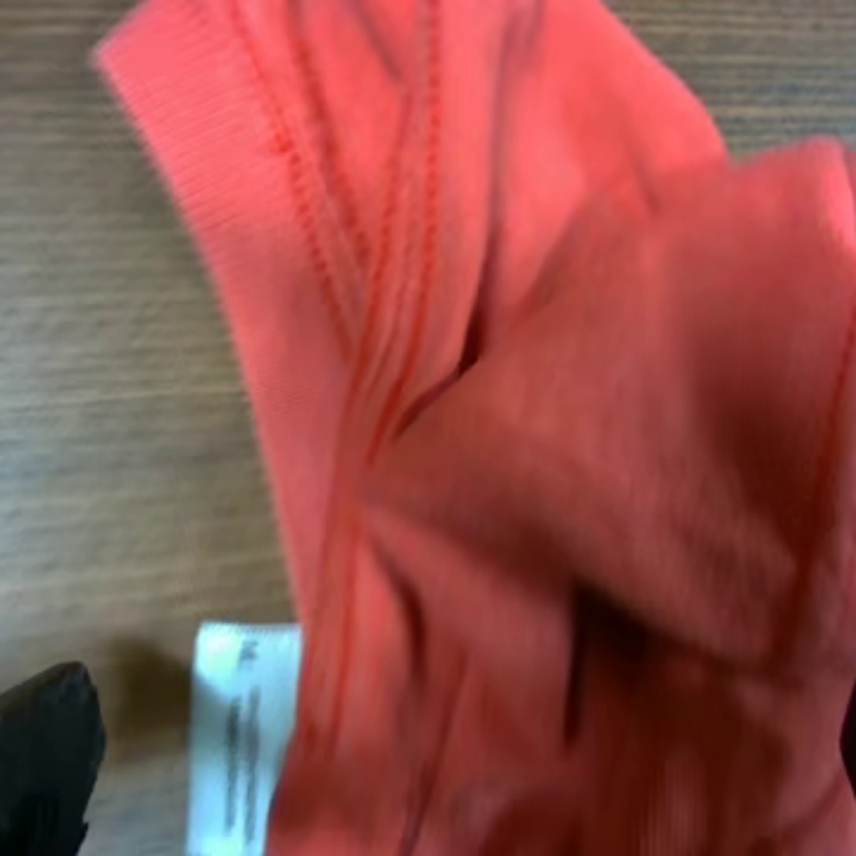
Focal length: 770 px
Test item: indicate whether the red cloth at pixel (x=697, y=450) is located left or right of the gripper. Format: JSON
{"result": "right"}

